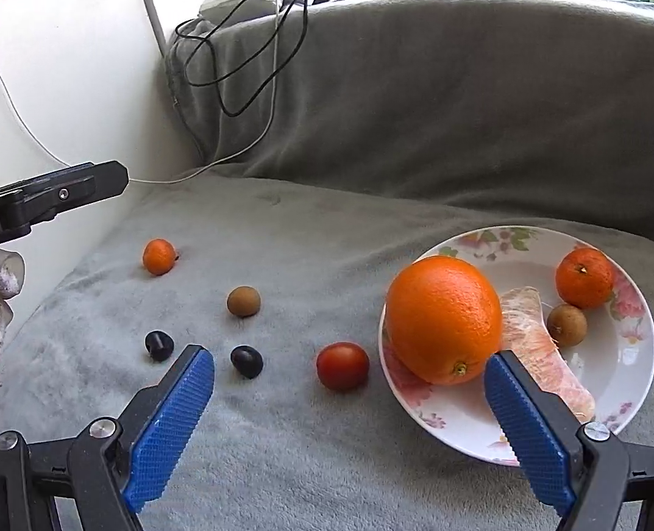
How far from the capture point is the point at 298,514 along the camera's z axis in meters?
0.17

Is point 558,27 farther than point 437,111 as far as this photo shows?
No

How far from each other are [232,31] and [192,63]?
0.269 ft

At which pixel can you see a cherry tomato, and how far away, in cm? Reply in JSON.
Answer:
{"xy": [341, 364], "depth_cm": 22.0}

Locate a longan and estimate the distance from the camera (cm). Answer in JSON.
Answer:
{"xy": [567, 325], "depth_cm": 19.1}

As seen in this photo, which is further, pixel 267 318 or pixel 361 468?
pixel 267 318

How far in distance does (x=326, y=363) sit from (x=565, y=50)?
29.0cm

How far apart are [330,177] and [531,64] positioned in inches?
10.10

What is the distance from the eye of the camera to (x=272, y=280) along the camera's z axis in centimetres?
32.2

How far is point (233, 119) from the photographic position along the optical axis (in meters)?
0.47

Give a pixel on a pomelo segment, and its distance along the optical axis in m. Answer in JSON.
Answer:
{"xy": [543, 354], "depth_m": 0.177}

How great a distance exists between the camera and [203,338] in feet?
0.95

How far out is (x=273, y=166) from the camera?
18.15 inches

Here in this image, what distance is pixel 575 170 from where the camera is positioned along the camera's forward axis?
269 mm

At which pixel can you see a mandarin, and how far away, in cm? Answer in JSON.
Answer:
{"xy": [582, 276], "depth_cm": 19.1}

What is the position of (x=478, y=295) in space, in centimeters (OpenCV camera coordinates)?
(7.4, 1.5, 17.3)

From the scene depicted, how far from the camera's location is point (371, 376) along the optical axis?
0.761 ft

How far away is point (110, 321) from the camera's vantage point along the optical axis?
328 mm

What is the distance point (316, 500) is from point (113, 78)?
52.4cm

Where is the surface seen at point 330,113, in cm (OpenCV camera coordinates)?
(0.3, -16.0, 37.4)

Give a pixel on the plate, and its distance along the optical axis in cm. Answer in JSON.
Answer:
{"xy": [642, 354], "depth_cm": 15.6}
